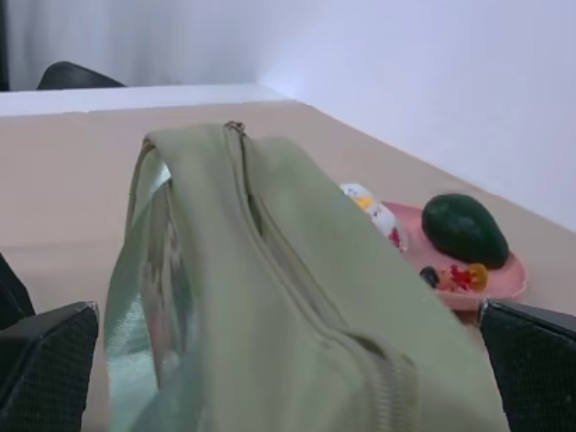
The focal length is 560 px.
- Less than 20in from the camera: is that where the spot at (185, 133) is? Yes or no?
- yes
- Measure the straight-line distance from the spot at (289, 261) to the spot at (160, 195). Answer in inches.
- 2.1in
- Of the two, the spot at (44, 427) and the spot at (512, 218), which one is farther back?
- the spot at (512, 218)
